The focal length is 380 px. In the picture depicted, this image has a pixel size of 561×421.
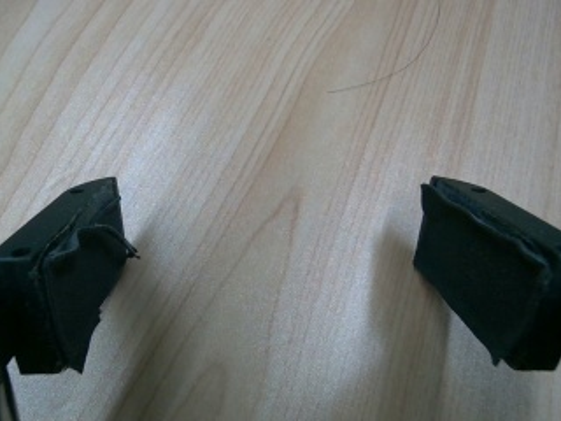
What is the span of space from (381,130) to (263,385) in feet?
0.265

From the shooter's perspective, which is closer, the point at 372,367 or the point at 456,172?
the point at 372,367

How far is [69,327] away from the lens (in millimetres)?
65

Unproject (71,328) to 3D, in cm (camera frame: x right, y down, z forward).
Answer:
(-3.8, 2.1, 6.5)

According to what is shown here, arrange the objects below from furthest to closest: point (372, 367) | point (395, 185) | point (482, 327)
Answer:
1. point (395, 185)
2. point (372, 367)
3. point (482, 327)

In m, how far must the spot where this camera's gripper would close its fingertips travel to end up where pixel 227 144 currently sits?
0.027

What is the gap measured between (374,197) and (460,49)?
69 mm

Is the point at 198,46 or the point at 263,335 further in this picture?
the point at 198,46

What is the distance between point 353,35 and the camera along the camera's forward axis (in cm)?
13.7

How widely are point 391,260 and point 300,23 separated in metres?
0.090

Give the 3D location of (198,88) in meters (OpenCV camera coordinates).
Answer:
(-0.027, -0.040, 0.122)

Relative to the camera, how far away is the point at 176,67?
125mm

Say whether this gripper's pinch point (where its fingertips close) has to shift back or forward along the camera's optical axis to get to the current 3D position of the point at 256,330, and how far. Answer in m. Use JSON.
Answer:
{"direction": "back", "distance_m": 0.019}

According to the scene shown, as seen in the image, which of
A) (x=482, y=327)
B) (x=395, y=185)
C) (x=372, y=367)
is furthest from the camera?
(x=395, y=185)

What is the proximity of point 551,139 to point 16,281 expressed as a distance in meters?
0.146

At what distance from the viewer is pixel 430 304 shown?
0.099 meters

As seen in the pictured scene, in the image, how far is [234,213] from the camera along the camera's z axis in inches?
4.14

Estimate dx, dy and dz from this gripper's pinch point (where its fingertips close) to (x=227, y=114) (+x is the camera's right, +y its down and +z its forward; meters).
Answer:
(-0.016, -0.032, 0.007)

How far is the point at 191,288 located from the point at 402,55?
105mm

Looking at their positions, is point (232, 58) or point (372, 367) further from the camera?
point (232, 58)

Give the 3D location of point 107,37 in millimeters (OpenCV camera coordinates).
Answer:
(-61, -61, 129)

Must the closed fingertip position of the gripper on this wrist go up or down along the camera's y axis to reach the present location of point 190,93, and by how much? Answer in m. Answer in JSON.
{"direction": "up", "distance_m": 0.040}

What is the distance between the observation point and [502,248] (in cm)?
6.4

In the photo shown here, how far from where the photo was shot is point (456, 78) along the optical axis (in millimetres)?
133

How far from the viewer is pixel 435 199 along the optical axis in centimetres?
7.8

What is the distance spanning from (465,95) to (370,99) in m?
0.031

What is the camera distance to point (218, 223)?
0.103 m
